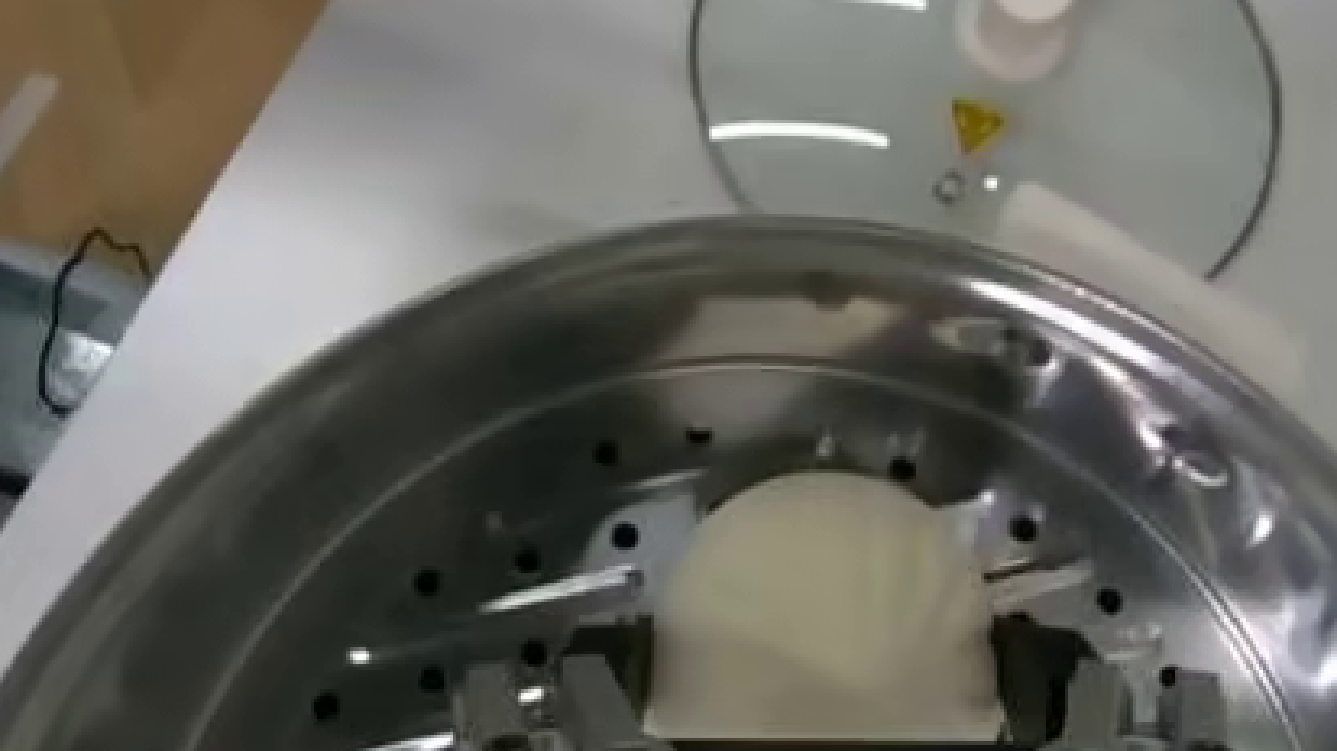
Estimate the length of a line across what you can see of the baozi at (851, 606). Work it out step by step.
True size: about 7.3 cm
Edges: (658, 606), (988, 606)
Size in the image = 988 - 658 = 330 px
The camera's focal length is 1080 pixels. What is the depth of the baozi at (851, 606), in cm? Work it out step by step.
Distance = focal length * true size / size in the image = 1080 * 7.3 / 330 = 23.9 cm
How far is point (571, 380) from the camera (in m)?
0.255
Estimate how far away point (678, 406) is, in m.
0.270
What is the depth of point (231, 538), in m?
0.208
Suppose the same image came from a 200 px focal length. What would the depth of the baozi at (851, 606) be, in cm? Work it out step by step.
Distance = focal length * true size / size in the image = 200 * 7.3 / 330 = 4.4 cm
